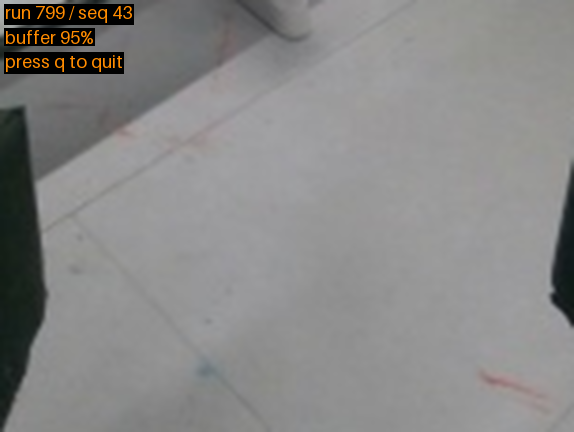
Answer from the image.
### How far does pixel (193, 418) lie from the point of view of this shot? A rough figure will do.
14cm

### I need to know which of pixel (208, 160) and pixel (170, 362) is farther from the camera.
pixel (208, 160)

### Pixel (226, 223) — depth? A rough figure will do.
17cm

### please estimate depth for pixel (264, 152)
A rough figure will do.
18cm

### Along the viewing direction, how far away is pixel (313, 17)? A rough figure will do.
20cm

